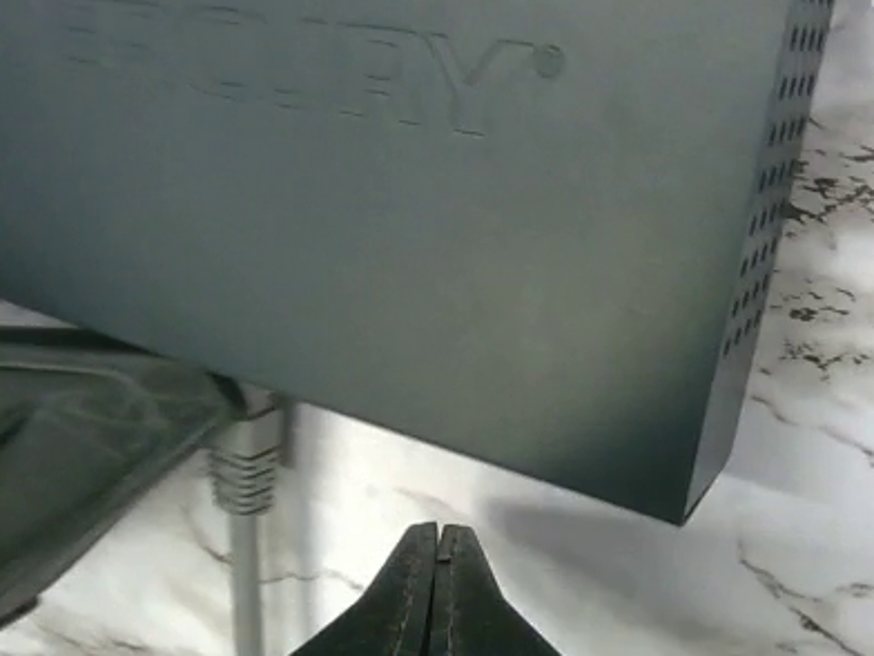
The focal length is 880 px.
gripper advance to level with the plug at column 248, row 449: 0.9in
the plug at column 248, row 449 lateral position vs fingertips: Left: 1.5in
